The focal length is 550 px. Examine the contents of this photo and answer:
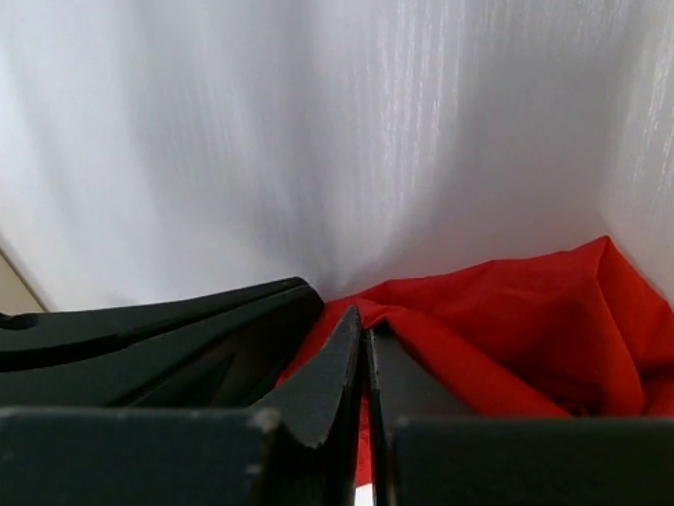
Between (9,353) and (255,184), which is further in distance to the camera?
(255,184)

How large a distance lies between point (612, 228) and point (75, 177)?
0.196 meters

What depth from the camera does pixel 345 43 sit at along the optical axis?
5.32 inches

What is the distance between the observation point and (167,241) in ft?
0.684

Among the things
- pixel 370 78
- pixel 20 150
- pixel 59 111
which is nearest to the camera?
pixel 370 78

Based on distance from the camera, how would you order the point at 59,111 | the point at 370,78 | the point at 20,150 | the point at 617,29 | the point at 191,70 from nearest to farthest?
the point at 617,29 → the point at 370,78 → the point at 191,70 → the point at 59,111 → the point at 20,150

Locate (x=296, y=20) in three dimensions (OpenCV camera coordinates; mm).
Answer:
(-10, -59, 139)

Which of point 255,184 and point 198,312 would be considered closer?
point 198,312

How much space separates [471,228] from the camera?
0.456 feet

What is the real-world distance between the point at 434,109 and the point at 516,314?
53mm

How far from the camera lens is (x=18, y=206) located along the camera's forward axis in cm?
25.5

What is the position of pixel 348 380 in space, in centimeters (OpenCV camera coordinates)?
(0.2, 2.2, 9.6)

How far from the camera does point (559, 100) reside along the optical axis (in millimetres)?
114

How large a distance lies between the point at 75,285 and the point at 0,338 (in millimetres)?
155

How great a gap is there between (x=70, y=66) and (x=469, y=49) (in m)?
0.144

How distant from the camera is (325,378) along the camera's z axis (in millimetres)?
96

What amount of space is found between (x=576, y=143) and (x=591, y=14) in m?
0.026

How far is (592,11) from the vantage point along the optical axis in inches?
4.09

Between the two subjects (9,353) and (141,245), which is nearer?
(9,353)

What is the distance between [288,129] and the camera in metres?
0.156

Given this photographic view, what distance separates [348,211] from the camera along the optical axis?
0.517 ft

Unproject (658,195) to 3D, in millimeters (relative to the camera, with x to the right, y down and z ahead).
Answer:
(69, -12, 112)

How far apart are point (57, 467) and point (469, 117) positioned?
114mm
